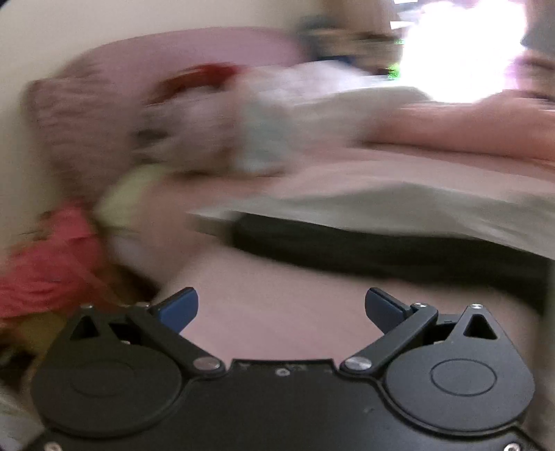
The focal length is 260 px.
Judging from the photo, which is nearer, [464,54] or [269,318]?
[269,318]

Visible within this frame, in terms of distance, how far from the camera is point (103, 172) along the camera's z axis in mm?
622

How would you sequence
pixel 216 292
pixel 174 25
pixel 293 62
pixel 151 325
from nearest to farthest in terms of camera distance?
1. pixel 151 325
2. pixel 216 292
3. pixel 174 25
4. pixel 293 62

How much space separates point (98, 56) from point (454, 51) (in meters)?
3.037

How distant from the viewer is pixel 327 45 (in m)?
1.824

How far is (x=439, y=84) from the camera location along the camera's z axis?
6.678 feet

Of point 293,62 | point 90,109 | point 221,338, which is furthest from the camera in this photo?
point 293,62

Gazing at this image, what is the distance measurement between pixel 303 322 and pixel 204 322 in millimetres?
133

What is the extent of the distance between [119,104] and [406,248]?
84.1 cm

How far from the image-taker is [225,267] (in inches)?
16.33

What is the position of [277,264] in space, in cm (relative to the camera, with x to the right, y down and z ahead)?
(-1.0, 5.0, 40.2)

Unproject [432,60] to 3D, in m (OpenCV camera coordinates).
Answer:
(1.598, -1.845, 1.989)

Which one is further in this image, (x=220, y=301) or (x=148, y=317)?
(x=220, y=301)

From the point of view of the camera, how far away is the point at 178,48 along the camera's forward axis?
0.741m

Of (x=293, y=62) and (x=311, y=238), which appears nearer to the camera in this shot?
(x=311, y=238)

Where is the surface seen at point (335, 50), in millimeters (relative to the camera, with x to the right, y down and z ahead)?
(443, -1558, 1810)

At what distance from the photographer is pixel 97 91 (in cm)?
54.6

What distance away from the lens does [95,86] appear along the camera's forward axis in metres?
0.533

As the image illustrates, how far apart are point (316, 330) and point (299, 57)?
1.910 metres

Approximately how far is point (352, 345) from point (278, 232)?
0.226m

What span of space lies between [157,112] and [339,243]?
575 mm

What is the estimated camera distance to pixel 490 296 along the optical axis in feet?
0.864

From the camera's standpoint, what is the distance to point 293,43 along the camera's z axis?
1.781 meters
